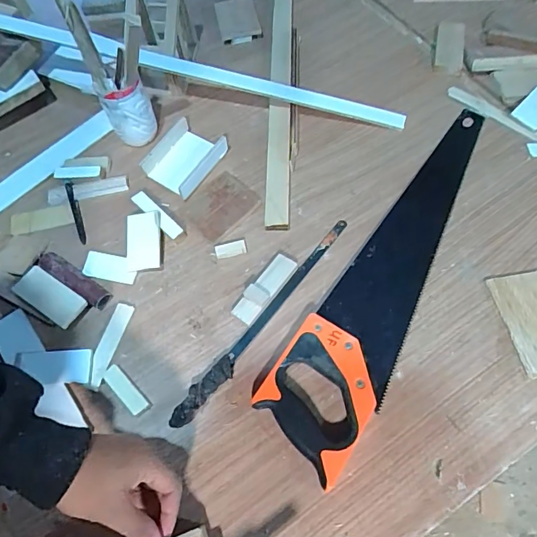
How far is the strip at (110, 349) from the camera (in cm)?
52.4
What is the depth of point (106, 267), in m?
0.57
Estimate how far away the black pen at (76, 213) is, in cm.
60.7
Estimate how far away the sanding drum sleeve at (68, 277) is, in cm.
55.4
